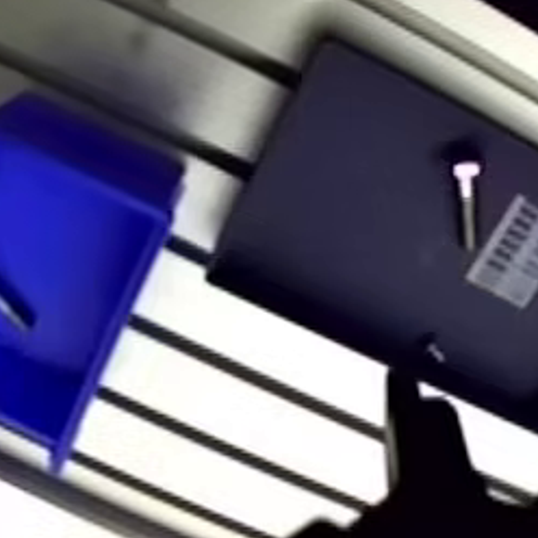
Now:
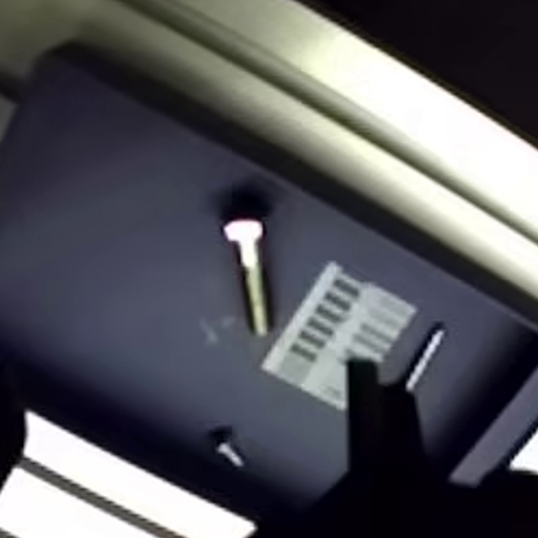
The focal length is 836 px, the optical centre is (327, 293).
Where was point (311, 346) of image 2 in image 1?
[502, 259]
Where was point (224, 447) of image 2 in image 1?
[431, 347]
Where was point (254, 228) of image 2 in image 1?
[474, 168]
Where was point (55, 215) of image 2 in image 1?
[310, 167]
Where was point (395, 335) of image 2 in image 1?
out of view
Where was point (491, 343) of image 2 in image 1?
out of view
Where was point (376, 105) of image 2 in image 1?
out of view
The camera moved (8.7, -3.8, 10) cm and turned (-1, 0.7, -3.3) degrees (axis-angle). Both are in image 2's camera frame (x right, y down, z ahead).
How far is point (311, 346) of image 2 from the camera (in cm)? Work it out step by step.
Same point in image 1: (502, 259)
Lens distortion: small
Without the rotation = (502, 259) rotated by (1, -0.7, 3.3) degrees = (494, 254)
Parallax in x = 494 − 311 = 183 px
Pixels from centre = 494 − 327 = 167 px
Depth = (focal length × move right − pixels from centre × move ahead) / parallax = (836 × 8.7 − 167 × 10) / 183 = (7273.2 − 1670) / 183 = 5603.2 / 183 = 30.6 cm
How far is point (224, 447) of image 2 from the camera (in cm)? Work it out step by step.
Same point in image 1: (431, 347)
Lens distortion: small
Without the rotation = (431, 347) rotated by (1, -0.7, 3.3) degrees = (418, 338)
Parallax in x = 418 − 224 = 194 px
Pixels from centre = 418 − 327 = 91 px
Depth = (focal length × move right − pixels from centre × move ahead) / parallax = (836 × 8.7 − 91 × 10) / 194 = (7273.2 − 910) / 194 = 6363.2 / 194 = 32.8 cm
